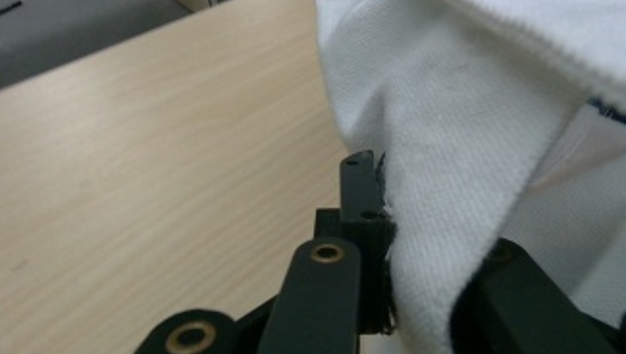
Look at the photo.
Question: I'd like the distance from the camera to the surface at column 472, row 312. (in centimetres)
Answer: 6.7 cm.

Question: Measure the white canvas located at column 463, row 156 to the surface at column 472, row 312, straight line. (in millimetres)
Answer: 28 mm.

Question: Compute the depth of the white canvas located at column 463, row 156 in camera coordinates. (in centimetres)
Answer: 7.8 cm.

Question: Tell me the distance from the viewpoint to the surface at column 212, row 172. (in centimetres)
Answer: 31.5 cm.

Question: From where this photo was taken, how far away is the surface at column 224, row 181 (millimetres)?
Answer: 307 mm.

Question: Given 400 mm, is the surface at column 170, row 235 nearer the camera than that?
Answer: Yep.

